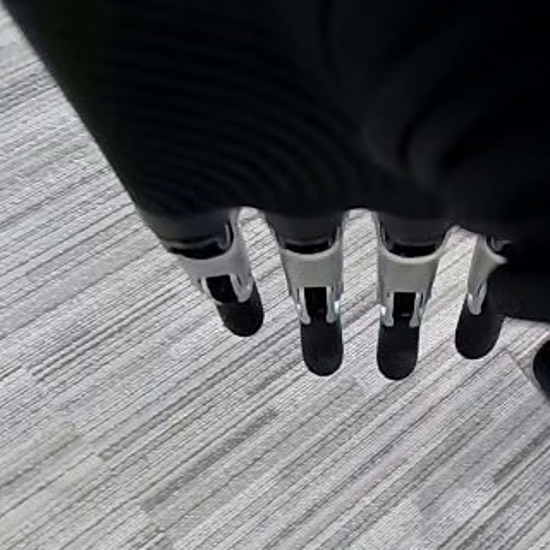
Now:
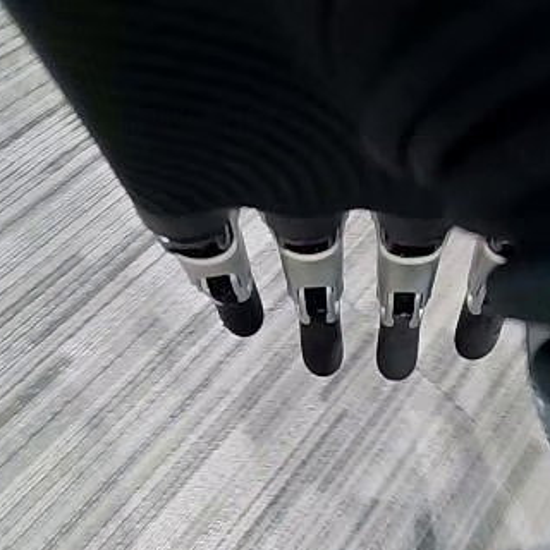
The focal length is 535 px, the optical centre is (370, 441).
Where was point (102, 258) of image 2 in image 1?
hidden
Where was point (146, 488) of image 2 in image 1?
[318, 543]
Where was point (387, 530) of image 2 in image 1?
out of view
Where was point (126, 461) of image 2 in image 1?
[305, 513]
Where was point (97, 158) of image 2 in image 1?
hidden
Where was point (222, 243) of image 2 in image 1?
on the gripper
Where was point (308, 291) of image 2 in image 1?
on the gripper
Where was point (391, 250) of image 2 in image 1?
on the gripper
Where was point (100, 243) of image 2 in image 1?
hidden
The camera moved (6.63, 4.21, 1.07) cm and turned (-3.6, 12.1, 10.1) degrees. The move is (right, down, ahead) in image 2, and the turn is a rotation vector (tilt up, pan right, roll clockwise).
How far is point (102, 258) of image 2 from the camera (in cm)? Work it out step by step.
Same point in image 1: hidden, so can't triangulate
Estimated depth ≈ 54.4 cm
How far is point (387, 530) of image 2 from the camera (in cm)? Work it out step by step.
Same point in image 1: out of view, so can't triangulate
Estimated depth ≈ 60.8 cm
